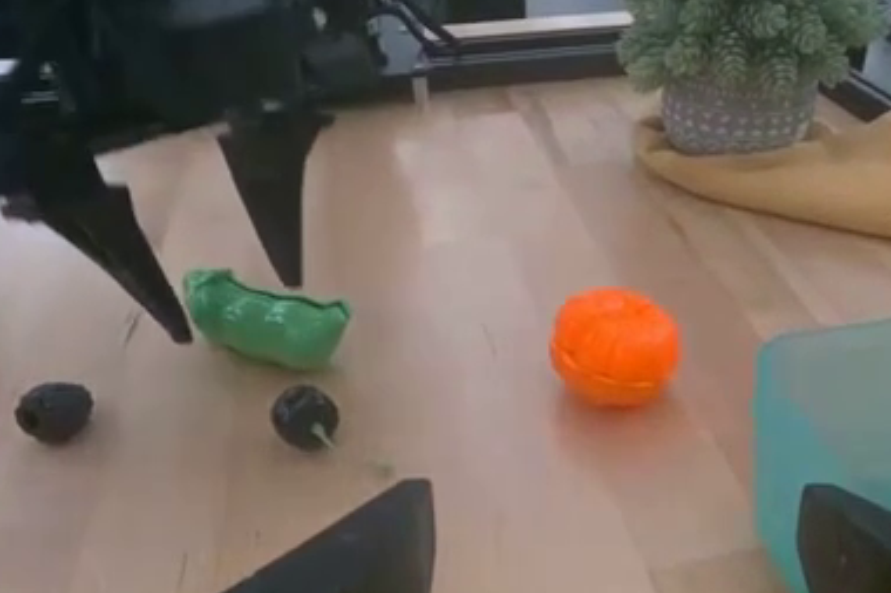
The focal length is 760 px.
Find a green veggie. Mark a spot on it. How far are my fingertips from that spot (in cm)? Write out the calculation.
Where the fingertips would meet: pixel (618, 529), depth ~ 10.9 cm
Green veggie: pixel (282, 329), depth ~ 32.0 cm
Ahead = object depth - fingertip depth = 32.0 - 10.9 = 21.1 cm
Right of the fingertips ~ -12.1 cm
Down from the fingertips ~ -4.8 cm
Distance = sqrt(ahead**2 + right**2 + down**2) = sqrt(21.1**2 + (-12.1)**2 + (-4.8)**2) = 24.8 cm
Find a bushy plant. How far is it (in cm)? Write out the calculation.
Location: (763, 36)
Edge pixels: (622, 38), (873, 38)
Size in pixels = 873 - 622 = 251 px
True size ~ 13.8 cm
Depth = focal length * true size / size in pixels = 760 * 13.8 / 251 = 41.8 cm
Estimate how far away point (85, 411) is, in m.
0.30
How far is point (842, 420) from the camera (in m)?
0.26
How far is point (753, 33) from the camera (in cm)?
39.7
